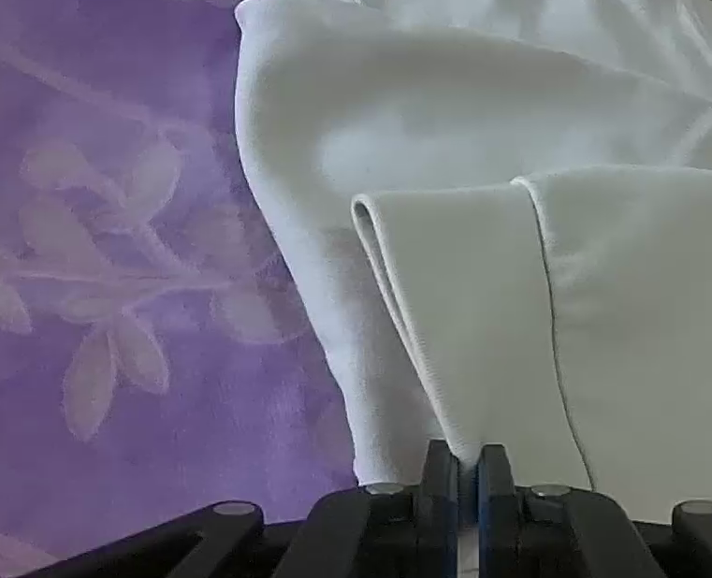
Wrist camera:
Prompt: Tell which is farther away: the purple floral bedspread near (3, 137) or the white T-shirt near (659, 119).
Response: That would be the white T-shirt.

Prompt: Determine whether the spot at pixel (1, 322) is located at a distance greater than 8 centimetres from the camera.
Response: yes

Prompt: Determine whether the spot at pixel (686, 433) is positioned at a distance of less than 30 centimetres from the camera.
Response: yes

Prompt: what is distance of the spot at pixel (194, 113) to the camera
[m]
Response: It's roughly 0.217 metres from the lens.

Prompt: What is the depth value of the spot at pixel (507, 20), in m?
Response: Close to 0.246 metres.

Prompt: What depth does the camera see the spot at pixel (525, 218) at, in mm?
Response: I'd estimate 184 millimetres.

